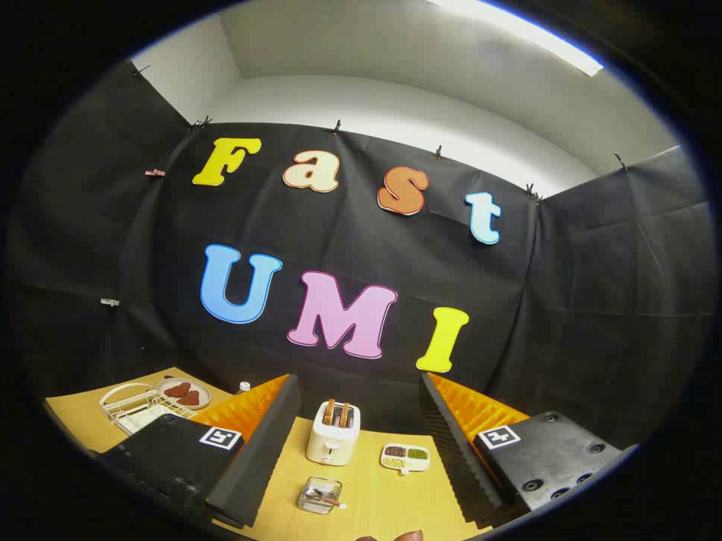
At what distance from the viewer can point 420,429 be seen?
84.3cm

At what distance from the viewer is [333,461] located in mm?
438

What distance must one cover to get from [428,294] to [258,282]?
2.131ft

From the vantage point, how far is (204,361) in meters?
0.80

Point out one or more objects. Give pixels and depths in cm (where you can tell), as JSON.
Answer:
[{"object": "wire dish rack", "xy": [136, 409]}, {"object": "bench", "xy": [365, 503]}, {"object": "cream toaster", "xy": [332, 432], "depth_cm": 48.4}, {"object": "small clear basket", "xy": [319, 494]}]

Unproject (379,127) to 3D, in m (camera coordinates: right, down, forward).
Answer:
(0.091, -0.851, 1.068)

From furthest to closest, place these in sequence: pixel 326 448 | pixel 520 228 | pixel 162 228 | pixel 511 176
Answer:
1. pixel 511 176
2. pixel 520 228
3. pixel 162 228
4. pixel 326 448

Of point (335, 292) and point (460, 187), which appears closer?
point (335, 292)

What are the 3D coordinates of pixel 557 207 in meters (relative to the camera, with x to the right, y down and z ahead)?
(0.958, -0.368, 0.883)

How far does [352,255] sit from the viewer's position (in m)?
0.92

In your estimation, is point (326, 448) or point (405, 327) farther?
point (405, 327)

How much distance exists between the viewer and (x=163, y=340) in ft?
2.60

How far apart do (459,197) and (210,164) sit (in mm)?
1169

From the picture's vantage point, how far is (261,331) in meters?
0.84

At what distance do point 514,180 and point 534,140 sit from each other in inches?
27.27

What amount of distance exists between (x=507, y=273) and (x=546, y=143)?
1428mm

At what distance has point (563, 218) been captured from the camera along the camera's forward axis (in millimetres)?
840

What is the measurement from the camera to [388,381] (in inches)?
34.06
